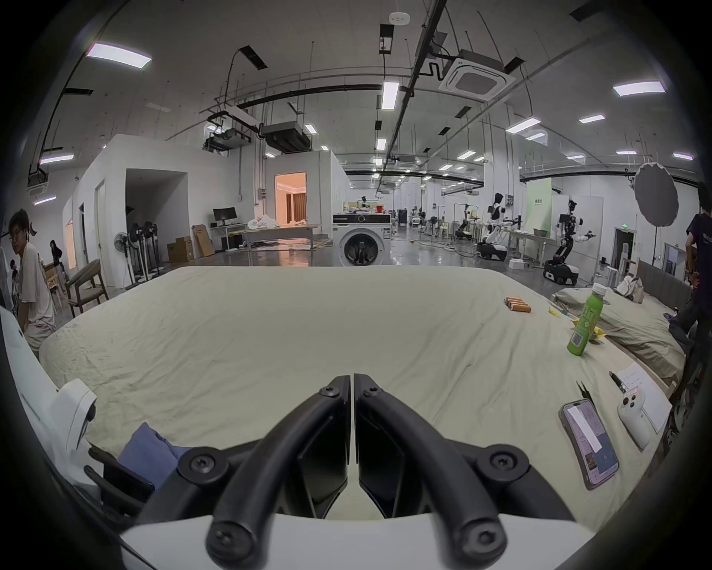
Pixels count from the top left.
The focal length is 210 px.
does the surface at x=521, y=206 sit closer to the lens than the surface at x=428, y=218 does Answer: Yes
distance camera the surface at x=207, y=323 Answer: The z-distance from the camera to the surface at x=207, y=323 is 0.48m.
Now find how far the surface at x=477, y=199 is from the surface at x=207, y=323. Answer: The surface at x=207, y=323 and the surface at x=477, y=199 are 8.79m apart.
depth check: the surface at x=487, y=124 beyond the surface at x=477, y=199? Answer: No
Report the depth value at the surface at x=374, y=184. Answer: The camera is separated from the surface at x=374, y=184 by 7.31m.
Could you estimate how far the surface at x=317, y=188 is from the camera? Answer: Relative to the camera, the surface at x=317, y=188 sits at a depth of 6.30m.
